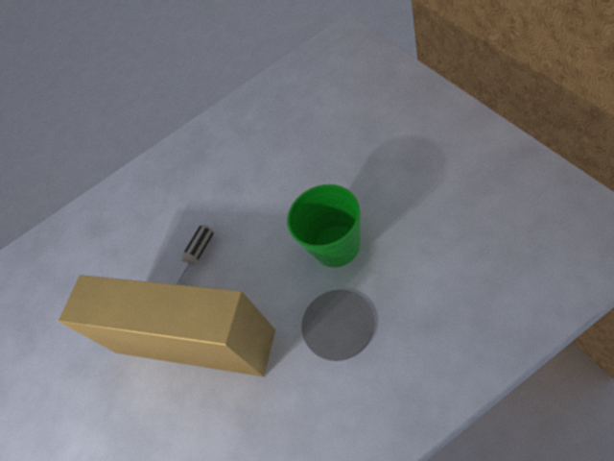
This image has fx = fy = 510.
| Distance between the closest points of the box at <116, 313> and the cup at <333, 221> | 9 centimetres |
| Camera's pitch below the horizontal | 55 degrees |
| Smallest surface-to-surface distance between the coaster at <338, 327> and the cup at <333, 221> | 3 centimetres |
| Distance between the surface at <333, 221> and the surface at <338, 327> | 15 centimetres |
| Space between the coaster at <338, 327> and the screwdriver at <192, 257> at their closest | 18 centimetres |
